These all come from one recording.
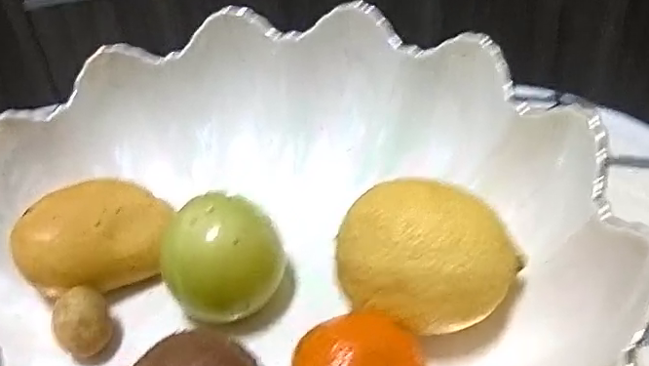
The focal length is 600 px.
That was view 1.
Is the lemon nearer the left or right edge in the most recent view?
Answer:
right
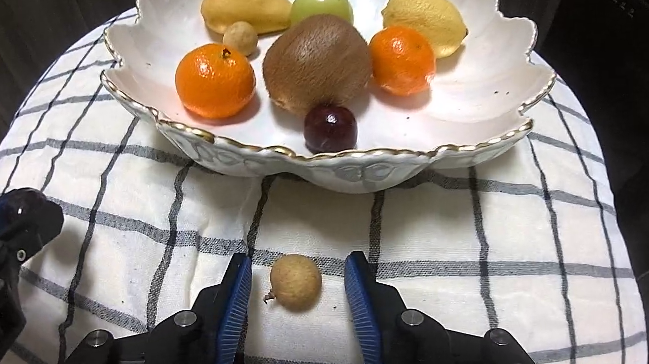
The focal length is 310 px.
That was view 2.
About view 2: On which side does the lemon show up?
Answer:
right
